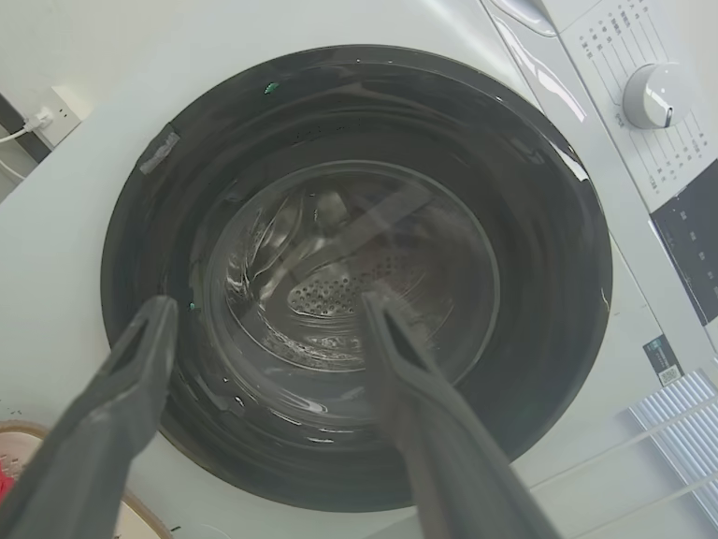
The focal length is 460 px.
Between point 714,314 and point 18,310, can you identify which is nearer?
point 18,310

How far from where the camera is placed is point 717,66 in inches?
18.67

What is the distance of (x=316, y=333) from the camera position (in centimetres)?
56.0

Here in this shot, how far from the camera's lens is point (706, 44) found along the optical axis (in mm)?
465

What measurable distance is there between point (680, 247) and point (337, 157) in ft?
1.191

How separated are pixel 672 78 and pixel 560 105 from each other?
0.096 m

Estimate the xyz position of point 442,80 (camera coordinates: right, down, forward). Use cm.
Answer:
(6.6, -15.3, 39.1)

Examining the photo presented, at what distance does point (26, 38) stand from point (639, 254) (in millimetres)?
1163

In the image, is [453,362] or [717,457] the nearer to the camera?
[453,362]

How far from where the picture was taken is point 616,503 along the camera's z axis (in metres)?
1.774

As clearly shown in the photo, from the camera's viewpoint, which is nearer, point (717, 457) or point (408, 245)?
point (408, 245)

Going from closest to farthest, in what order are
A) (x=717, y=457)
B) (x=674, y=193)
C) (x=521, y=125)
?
(x=521, y=125), (x=674, y=193), (x=717, y=457)

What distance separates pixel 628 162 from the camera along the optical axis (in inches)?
18.65

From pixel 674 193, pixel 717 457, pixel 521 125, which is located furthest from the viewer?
pixel 717 457

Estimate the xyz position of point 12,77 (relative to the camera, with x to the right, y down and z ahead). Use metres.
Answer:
(-0.766, -0.431, 0.912)

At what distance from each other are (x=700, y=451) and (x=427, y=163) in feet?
5.992

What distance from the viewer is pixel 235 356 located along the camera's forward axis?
0.530 metres

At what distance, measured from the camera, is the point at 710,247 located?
20.63 inches

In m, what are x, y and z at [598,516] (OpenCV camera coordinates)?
(0.869, 0.903, 1.787)

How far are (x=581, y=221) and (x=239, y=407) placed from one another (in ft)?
1.287

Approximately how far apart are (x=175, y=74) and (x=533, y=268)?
375mm

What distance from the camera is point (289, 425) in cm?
53.0

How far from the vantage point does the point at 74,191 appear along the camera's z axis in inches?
16.63
